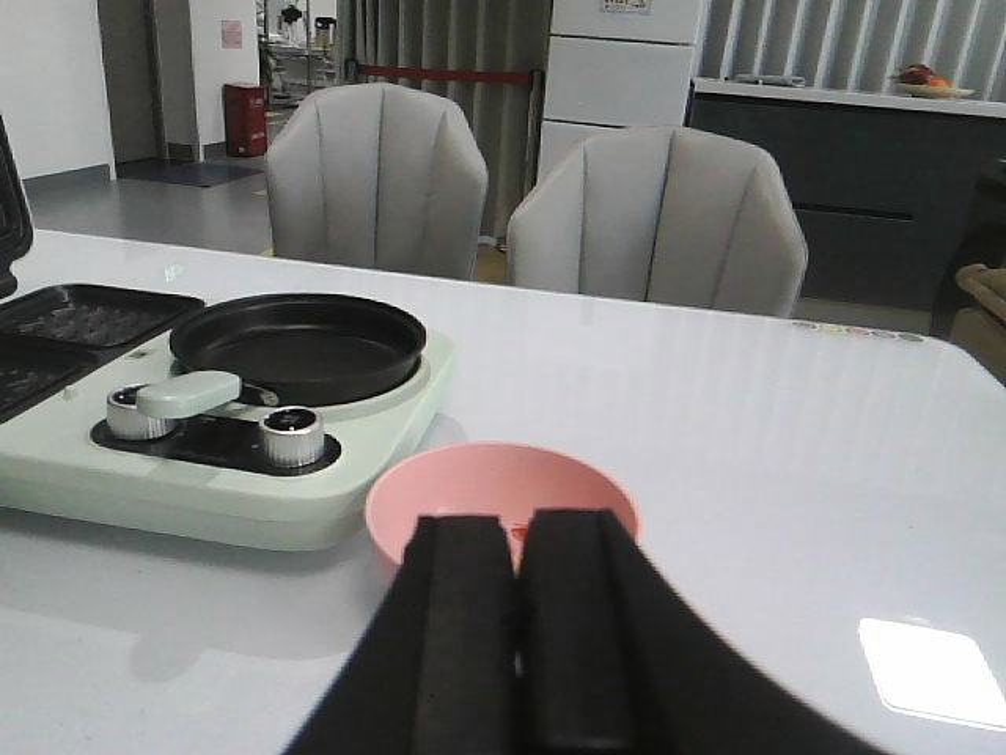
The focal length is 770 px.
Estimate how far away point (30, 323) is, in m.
0.558
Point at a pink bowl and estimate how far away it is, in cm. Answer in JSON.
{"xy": [505, 480], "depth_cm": 42.7}
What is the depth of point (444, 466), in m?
0.415
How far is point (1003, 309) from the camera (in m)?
1.401
